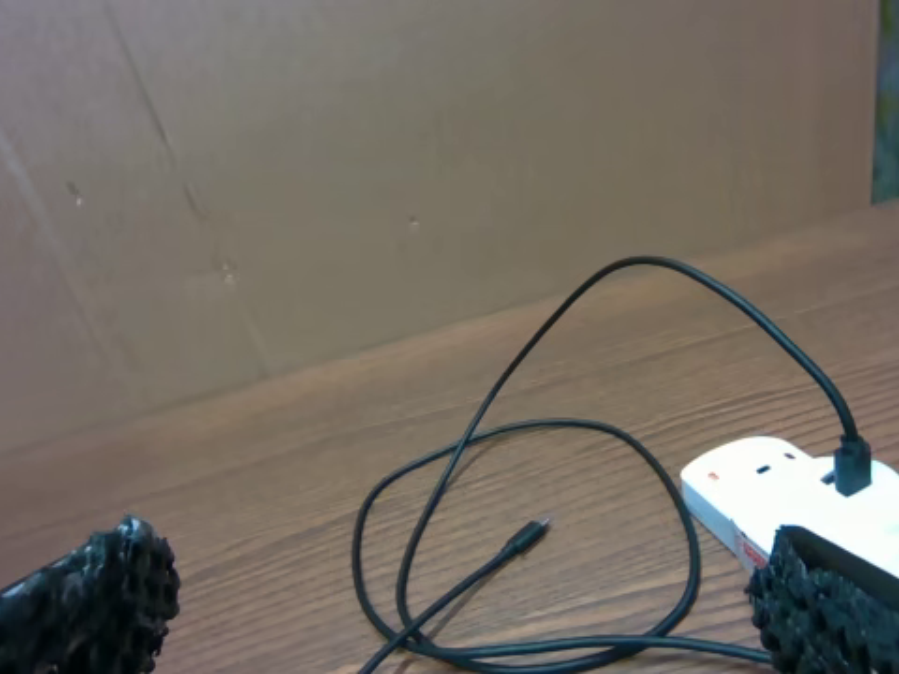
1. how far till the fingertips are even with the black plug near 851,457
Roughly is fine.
14 cm
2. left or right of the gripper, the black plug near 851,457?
Right
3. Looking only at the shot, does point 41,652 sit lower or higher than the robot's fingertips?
Lower
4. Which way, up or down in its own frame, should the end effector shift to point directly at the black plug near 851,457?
Down
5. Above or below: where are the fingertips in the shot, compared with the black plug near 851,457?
Below
